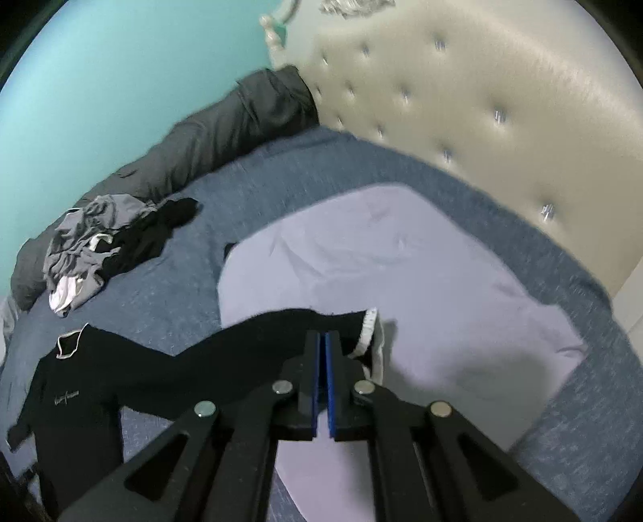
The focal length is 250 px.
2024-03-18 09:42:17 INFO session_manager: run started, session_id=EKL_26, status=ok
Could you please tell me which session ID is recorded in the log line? The session ID recorded in the log line is EKL_26.
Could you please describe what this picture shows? A black gripper reaches over a bed with blue-grey bedding, a pale lilac pillow, a black long-sleeved garment with white trim and some crumpled clothes, in front of a cream tufted headboard.
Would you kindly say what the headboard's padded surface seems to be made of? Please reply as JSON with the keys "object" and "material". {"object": "headboard", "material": "leather or faux leather"}
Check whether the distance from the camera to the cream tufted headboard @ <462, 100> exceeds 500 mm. No
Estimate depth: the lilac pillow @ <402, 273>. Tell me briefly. Roughly 195 mm from the viewpoint.
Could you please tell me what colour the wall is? The wall is a light turquoise colour.
